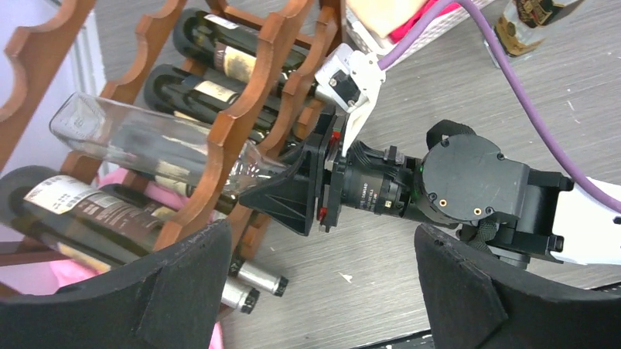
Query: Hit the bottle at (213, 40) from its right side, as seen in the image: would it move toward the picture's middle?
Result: No.
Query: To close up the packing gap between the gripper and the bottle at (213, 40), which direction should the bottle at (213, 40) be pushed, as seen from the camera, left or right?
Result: Right.
